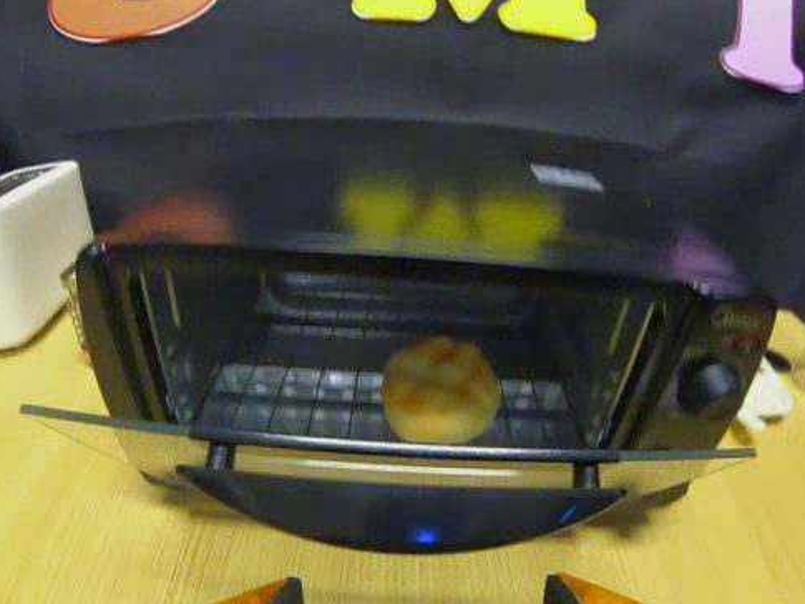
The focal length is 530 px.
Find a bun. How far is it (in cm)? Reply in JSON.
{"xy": [439, 375], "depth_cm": 27.5}
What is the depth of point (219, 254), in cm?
18.8
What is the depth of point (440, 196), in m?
0.26
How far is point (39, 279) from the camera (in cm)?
39.9
